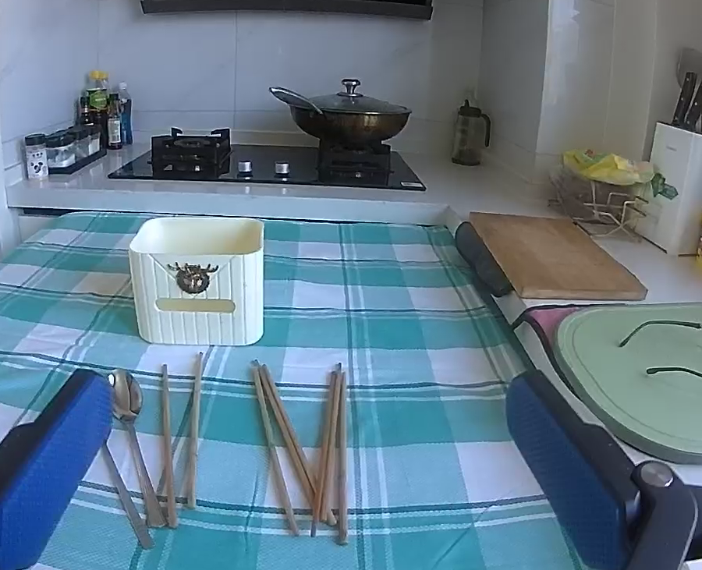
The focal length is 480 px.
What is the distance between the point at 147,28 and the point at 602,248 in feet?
4.680

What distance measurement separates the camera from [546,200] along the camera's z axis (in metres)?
1.070

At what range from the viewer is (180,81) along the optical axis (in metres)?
1.363

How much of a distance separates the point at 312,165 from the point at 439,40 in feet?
2.036

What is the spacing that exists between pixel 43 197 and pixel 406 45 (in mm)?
1138

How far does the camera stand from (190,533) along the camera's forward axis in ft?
1.096

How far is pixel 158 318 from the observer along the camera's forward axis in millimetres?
550

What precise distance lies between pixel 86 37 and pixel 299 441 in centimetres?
140.4

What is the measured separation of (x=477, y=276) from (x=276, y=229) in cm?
40.0

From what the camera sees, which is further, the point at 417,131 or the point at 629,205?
the point at 417,131

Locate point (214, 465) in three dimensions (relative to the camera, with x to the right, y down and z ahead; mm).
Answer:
(-120, 169, 406)

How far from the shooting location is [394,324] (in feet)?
2.167

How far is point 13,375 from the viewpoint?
458 millimetres

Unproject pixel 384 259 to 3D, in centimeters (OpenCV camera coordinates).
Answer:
(6.1, -4.5, 85.8)

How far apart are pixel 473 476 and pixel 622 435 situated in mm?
143

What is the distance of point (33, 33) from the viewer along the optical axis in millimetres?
898

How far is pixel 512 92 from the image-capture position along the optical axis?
115.3cm

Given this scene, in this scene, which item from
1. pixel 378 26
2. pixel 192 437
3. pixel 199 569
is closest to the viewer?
pixel 199 569

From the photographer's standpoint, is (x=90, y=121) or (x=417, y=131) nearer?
(x=90, y=121)

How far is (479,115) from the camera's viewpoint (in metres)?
1.316

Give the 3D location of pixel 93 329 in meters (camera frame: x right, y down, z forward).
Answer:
(-0.339, 0.067, 0.571)

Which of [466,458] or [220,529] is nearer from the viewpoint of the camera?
[220,529]

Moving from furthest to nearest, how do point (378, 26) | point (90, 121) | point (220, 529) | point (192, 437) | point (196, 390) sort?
point (378, 26), point (90, 121), point (196, 390), point (192, 437), point (220, 529)
